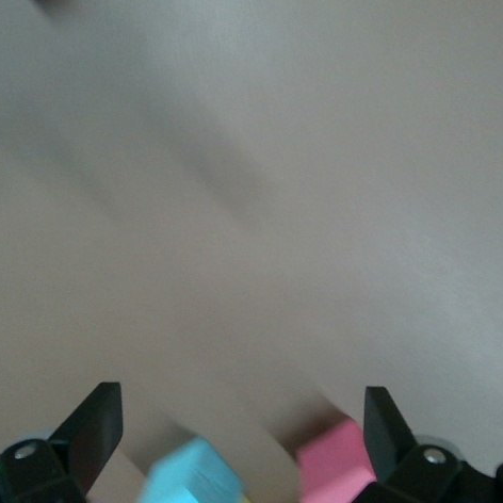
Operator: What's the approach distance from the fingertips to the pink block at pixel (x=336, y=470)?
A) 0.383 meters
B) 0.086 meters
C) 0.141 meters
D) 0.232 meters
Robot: C) 0.141 meters
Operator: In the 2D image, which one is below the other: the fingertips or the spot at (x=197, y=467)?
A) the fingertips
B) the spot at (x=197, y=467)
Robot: B) the spot at (x=197, y=467)
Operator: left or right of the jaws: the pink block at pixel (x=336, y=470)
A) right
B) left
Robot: A) right
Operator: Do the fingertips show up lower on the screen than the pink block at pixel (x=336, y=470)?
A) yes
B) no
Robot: B) no
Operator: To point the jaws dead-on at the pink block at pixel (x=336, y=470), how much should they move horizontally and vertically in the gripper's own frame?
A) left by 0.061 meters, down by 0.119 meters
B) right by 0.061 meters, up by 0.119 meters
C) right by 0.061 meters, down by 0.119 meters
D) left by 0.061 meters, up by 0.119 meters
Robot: C) right by 0.061 meters, down by 0.119 meters
